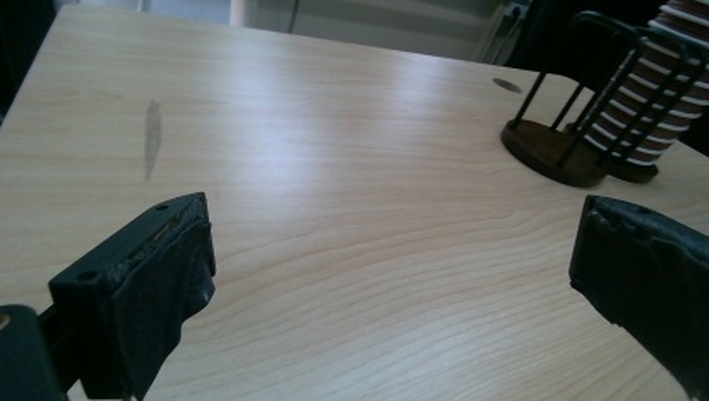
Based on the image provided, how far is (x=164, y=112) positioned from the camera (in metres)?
0.255

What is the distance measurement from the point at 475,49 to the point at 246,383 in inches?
81.35

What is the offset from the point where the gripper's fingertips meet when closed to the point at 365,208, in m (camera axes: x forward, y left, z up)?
(0.121, 0.003, -0.003)

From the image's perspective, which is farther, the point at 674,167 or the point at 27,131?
the point at 674,167

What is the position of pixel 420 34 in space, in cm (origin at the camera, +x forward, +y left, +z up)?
(173.2, -31.7, 79.8)

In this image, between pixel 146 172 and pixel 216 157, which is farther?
pixel 216 157

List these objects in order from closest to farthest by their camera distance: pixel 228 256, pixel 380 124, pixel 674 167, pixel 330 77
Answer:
pixel 228 256, pixel 380 124, pixel 330 77, pixel 674 167

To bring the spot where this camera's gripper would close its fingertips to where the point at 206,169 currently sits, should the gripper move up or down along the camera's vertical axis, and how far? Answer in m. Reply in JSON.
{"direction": "up", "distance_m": 0.021}

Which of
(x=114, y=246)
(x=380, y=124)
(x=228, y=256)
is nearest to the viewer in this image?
(x=114, y=246)

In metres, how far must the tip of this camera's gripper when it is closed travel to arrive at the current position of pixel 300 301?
0.080

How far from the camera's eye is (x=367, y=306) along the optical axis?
0.175 meters

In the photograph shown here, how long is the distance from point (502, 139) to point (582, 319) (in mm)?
215

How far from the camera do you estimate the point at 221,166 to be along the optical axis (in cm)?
22.7

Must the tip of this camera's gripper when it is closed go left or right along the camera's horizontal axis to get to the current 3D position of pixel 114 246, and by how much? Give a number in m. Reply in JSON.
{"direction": "left", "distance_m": 0.051}

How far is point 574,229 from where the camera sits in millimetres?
281

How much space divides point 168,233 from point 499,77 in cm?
60.6

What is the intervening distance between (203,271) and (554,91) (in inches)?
26.12

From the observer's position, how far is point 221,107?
28.0cm

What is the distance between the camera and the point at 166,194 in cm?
19.6

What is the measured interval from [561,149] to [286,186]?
0.956 ft

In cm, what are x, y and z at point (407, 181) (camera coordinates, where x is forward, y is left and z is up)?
(27.0, -3.9, 1.4)

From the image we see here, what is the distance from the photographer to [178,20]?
0.395m

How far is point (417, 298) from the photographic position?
0.614ft

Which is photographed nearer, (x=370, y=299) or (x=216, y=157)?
(x=370, y=299)

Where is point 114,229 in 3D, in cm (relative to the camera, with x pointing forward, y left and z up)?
(17.1, 11.4, -1.4)

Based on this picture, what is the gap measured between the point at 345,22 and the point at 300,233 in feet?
5.182

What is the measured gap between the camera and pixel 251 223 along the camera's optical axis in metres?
0.197
